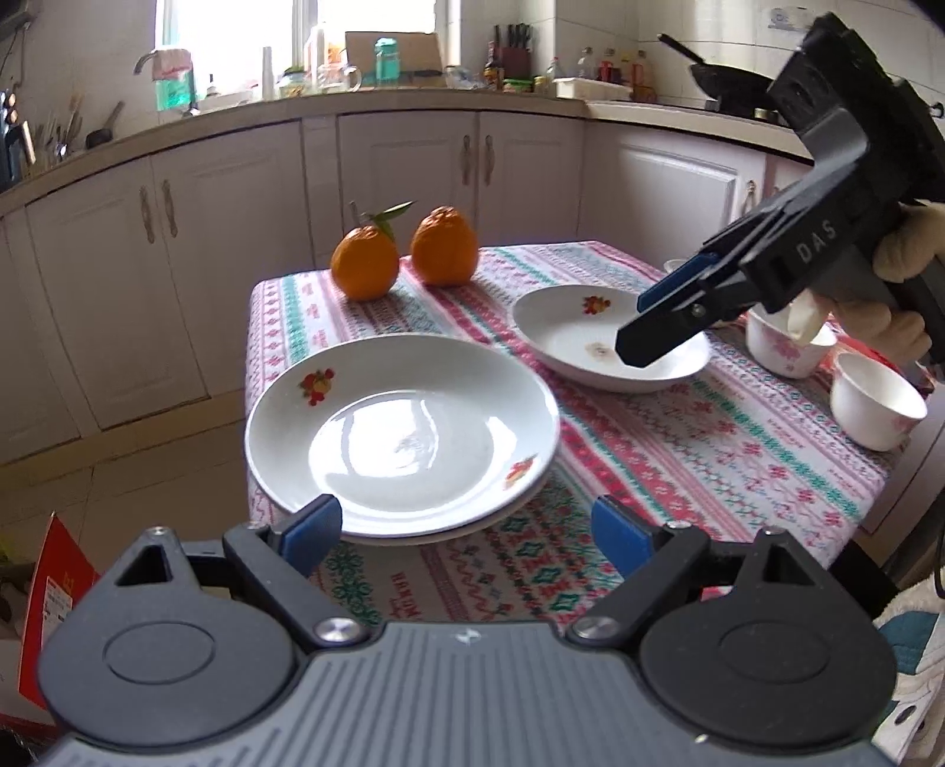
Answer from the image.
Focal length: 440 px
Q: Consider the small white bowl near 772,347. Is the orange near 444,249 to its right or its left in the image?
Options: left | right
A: left
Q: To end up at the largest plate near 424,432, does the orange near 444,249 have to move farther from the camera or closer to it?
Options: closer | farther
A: closer
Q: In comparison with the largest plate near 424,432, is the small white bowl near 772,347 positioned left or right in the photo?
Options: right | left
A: right
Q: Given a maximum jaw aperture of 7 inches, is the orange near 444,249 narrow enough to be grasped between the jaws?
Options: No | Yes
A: Yes
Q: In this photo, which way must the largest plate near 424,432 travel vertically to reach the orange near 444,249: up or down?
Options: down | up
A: up
